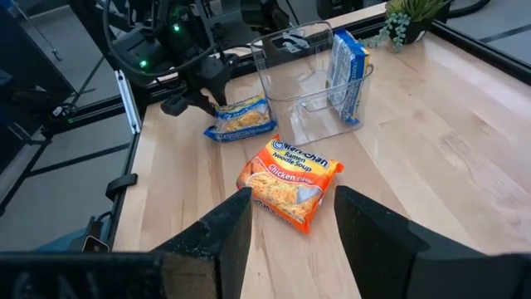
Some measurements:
**In top-left-origin pixel coordinates, would checking whether the y of the yellow-and-blue Maruchan packet near [349, 56] exceeds the y of the orange Maruchan packet near [288, 175] return true?**
no

**Scanning this image left to right, as in English, would you reach the yellow-and-blue Maruchan packet near [349, 56] before or after the centre?**
after

